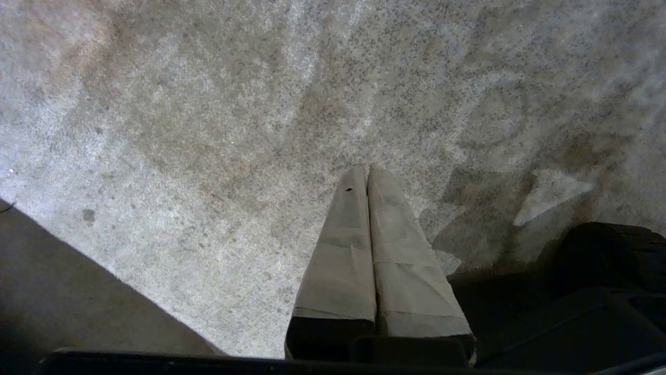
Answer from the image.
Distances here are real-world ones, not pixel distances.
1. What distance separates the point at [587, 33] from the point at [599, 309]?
around 0.289 meters
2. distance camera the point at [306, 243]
around 0.490 meters
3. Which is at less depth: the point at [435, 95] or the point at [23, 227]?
the point at [435, 95]
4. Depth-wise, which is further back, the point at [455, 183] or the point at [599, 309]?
the point at [455, 183]
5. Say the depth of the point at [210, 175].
around 0.455 meters
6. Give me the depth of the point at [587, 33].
around 0.362 meters
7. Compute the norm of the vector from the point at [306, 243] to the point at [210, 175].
around 0.163 meters
